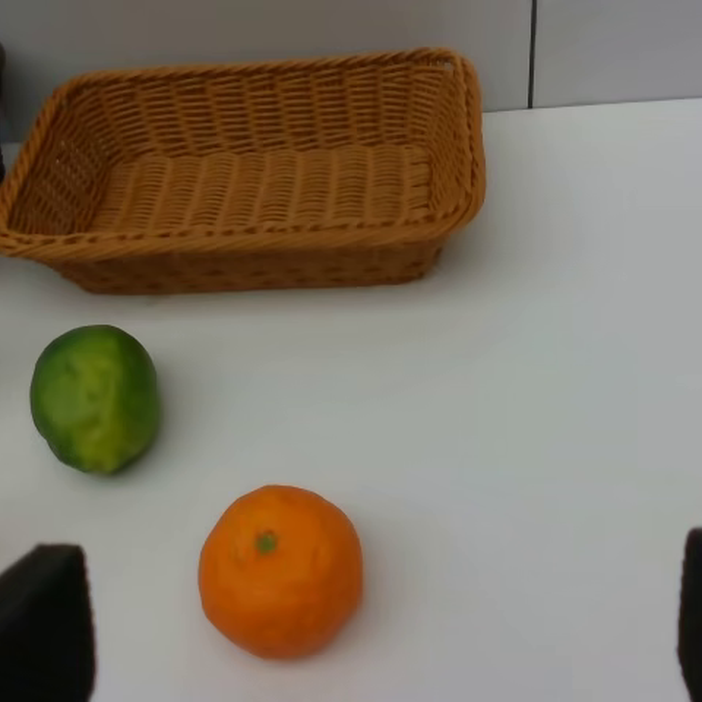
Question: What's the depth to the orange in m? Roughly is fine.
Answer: Around 0.36 meters.

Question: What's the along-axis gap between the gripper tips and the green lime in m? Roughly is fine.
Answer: Roughly 0.30 meters.

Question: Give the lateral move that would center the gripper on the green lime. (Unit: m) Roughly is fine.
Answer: My estimate is 0.12 meters left.

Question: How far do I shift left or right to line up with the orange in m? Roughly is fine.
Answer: It comes to 0.03 meters left.

